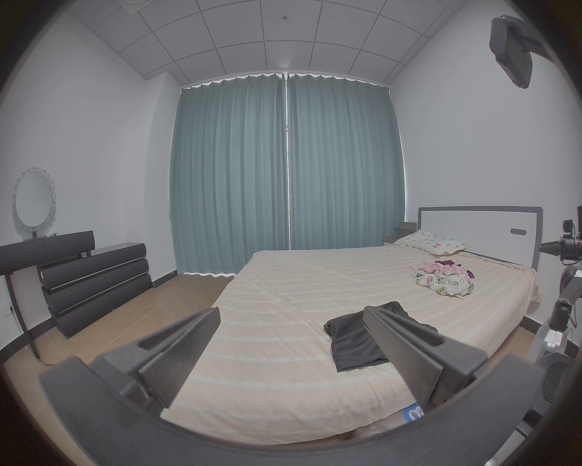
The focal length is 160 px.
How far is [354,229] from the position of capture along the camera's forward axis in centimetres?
198.5

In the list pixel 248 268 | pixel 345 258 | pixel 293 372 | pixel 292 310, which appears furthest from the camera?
pixel 345 258

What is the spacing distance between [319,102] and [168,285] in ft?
10.148

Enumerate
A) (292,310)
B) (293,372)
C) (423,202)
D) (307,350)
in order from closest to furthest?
1. (293,372)
2. (307,350)
3. (292,310)
4. (423,202)

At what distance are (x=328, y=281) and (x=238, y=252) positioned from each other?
144.3cm

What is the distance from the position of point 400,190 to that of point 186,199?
2976 millimetres

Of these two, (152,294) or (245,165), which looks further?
(245,165)

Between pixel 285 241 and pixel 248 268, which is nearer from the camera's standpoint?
pixel 248 268

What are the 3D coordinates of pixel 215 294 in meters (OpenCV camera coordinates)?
(-0.775, 0.637, 1.487)

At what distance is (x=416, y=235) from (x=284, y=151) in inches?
73.58

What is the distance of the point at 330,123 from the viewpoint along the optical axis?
1.814m

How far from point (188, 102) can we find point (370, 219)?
10.343ft

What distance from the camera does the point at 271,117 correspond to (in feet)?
5.805

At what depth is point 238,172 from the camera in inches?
72.80

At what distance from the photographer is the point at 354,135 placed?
1835 mm

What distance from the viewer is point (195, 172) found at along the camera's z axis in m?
1.816

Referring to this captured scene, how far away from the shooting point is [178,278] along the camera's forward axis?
1.831m

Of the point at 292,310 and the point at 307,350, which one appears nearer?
the point at 307,350

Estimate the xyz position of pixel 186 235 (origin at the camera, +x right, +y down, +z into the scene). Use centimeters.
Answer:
(-139.8, 3.3, 191.2)

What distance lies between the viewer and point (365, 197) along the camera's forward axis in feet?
6.383

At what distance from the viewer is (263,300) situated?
2.074 ft

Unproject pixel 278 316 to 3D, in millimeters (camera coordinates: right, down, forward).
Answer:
(-40, 298, 521)

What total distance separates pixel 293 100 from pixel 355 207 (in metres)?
1.684
